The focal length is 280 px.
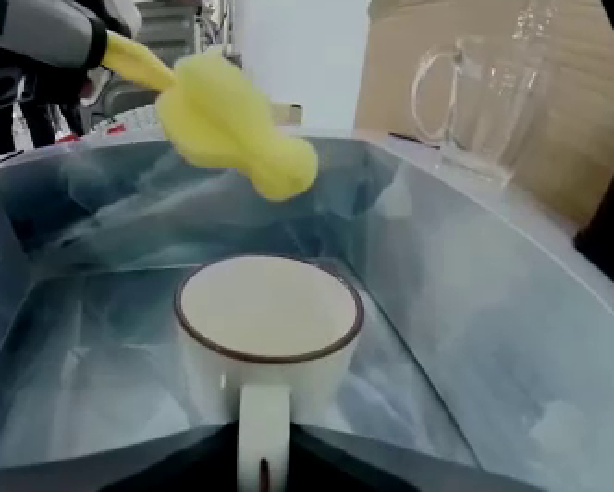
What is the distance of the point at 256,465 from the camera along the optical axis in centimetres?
7.7

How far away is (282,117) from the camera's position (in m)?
0.83

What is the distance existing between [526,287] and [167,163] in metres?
0.26

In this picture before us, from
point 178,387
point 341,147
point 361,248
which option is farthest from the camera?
point 361,248

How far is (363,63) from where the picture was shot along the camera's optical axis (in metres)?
0.46

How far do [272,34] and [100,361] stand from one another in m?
1.18

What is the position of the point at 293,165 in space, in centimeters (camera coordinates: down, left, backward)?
(-2.4, 0.4, -8.3)

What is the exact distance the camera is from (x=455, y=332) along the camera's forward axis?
17.7cm

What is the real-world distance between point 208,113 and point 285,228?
0.21m

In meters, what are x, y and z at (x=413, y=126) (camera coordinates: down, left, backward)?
(-0.164, -0.146, -0.370)

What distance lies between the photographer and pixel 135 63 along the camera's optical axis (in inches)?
3.76

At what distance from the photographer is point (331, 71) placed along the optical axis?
0.60m

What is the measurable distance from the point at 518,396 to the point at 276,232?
0.24m

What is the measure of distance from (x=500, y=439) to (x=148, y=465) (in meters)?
0.19

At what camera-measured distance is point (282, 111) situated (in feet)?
2.74

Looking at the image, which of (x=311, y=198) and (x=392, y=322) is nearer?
(x=392, y=322)

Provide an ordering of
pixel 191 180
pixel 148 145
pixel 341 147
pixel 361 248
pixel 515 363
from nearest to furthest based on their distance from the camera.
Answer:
pixel 515 363 → pixel 148 145 → pixel 191 180 → pixel 341 147 → pixel 361 248

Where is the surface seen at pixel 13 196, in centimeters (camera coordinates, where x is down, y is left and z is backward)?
(-5.3, 24.4, -16.3)

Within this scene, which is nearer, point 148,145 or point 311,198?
point 148,145

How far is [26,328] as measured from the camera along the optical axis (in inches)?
6.13

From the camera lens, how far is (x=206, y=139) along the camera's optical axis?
83 millimetres

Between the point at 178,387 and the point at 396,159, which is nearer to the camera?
the point at 178,387

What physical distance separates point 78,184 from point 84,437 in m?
0.19
